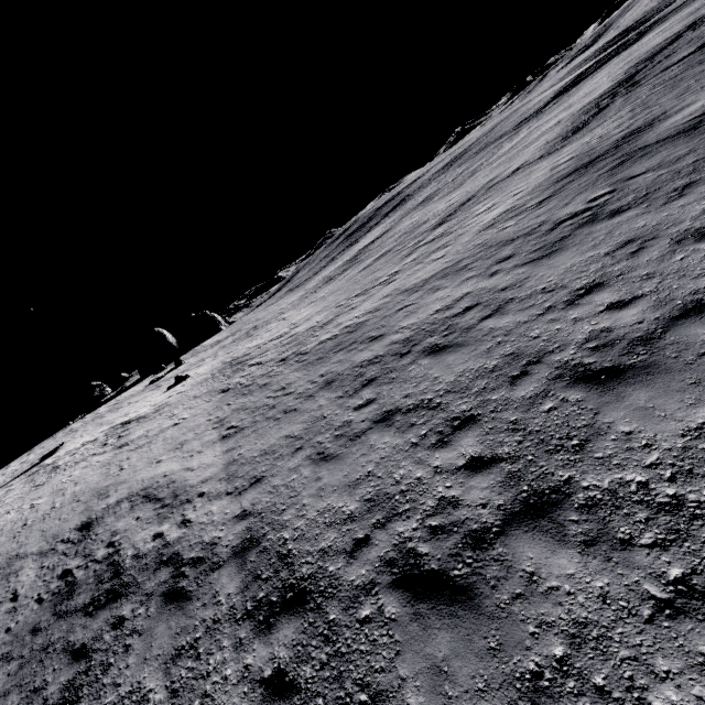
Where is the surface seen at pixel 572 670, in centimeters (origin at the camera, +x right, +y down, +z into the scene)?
(200, 289, 321)

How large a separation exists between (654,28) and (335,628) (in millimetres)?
55068

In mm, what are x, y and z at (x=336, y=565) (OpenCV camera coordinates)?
(-258, 3439, 5688)

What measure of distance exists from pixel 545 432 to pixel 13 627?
46.6 feet

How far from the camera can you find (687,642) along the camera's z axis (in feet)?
9.61

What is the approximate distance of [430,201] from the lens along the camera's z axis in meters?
41.2

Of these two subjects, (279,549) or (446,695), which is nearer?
(446,695)

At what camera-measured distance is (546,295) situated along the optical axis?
27.5ft

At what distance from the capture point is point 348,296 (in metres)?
23.5

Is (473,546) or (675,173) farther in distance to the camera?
(675,173)

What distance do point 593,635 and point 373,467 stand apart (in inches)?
166

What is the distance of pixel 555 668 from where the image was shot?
3.29m

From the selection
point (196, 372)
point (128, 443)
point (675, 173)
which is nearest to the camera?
point (675, 173)

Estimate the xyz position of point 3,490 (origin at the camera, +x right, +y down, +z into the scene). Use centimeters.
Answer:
(-2502, 992, 2530)

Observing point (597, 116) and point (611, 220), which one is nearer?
point (611, 220)

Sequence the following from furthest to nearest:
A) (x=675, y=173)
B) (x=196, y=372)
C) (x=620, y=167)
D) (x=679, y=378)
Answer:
(x=196, y=372)
(x=620, y=167)
(x=675, y=173)
(x=679, y=378)

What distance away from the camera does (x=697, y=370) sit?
4.70 meters

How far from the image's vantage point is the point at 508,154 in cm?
2994

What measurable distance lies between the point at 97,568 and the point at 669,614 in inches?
495

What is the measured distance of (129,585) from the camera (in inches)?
335

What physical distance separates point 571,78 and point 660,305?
176ft

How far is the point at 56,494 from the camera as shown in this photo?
1722 cm

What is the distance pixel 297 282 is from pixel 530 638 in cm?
7244
